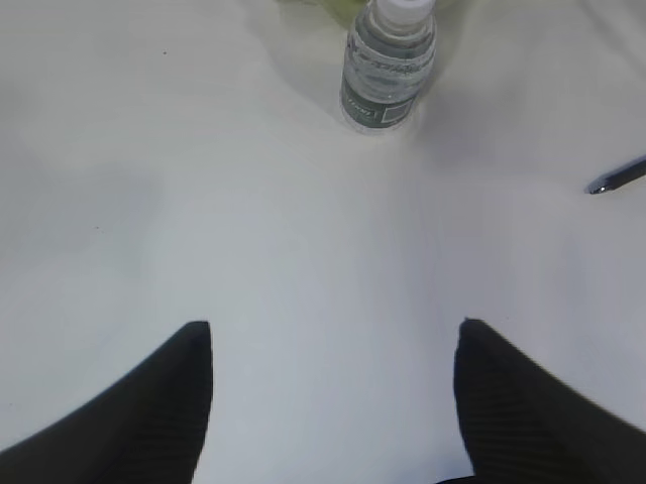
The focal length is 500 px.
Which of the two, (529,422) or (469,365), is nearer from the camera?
(529,422)

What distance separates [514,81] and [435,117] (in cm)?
7.6

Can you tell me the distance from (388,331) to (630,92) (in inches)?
11.60

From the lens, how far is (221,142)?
1.410ft

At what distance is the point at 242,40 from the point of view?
443 millimetres

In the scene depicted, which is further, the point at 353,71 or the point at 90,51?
the point at 90,51

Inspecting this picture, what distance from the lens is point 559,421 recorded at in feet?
0.250

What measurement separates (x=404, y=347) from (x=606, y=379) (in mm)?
162

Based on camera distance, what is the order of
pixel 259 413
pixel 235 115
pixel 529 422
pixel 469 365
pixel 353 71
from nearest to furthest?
pixel 529 422
pixel 469 365
pixel 353 71
pixel 259 413
pixel 235 115

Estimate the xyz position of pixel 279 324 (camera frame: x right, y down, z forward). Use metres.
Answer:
(-0.037, 0.080, 0.408)

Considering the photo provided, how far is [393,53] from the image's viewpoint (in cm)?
29.9

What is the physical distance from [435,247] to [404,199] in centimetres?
4.8

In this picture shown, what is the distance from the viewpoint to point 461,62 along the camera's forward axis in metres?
0.439

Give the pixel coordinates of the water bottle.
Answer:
(390, 62)

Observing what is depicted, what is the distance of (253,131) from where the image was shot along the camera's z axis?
1.415 feet

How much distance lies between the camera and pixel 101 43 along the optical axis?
17.43 inches

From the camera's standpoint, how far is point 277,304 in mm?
410

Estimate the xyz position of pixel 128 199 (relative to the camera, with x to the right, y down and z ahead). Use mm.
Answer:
(-166, -23, 423)
